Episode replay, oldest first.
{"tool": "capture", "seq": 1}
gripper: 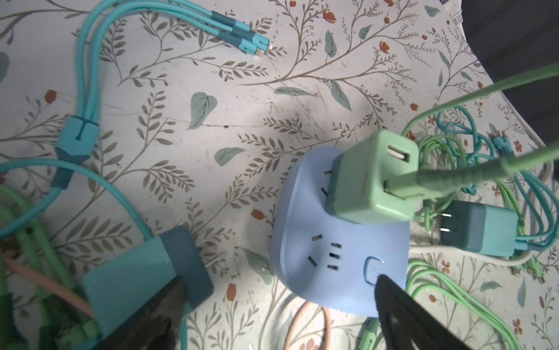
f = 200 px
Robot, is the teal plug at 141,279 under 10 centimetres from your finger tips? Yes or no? Yes
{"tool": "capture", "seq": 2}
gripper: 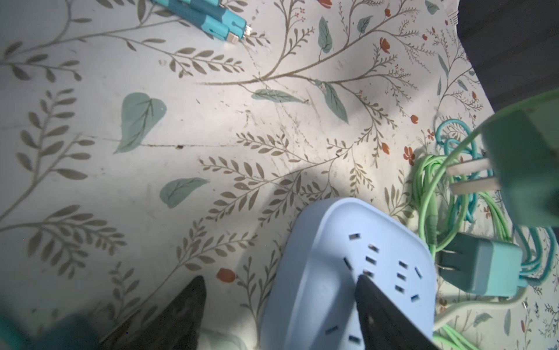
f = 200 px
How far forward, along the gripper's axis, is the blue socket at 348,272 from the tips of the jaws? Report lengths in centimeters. 0.6
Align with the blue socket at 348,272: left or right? right
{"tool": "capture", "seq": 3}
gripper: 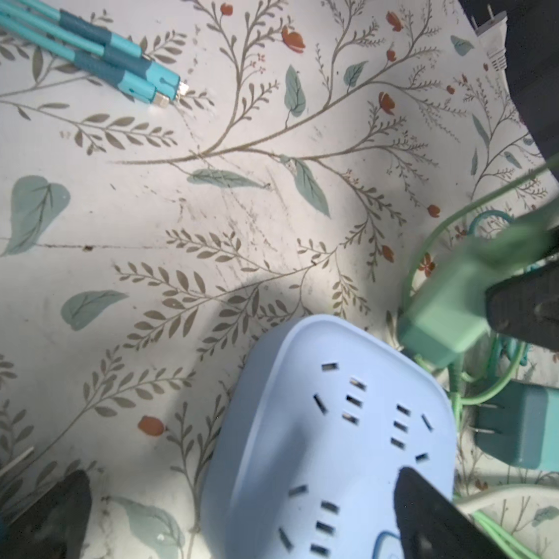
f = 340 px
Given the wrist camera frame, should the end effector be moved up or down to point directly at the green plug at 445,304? up
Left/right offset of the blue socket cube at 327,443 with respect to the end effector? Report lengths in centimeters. 3.2 right
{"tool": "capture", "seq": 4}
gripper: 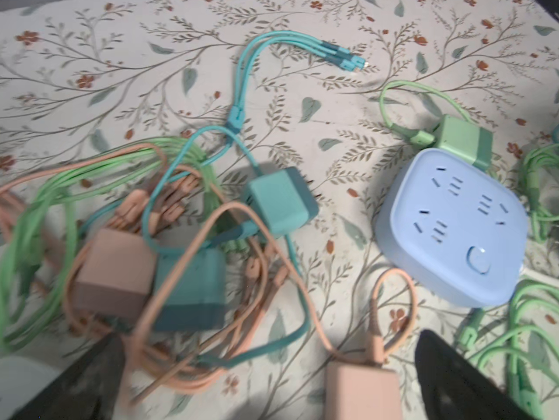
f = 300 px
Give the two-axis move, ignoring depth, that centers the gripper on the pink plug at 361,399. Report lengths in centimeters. 5.6 right, 9.8 down
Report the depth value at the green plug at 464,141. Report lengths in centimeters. 25.7
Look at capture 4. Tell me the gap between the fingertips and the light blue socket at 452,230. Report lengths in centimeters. 18.3
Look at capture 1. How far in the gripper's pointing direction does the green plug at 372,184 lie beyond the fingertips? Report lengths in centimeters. 1.7
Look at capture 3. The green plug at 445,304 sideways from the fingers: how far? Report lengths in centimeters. 9.2 right
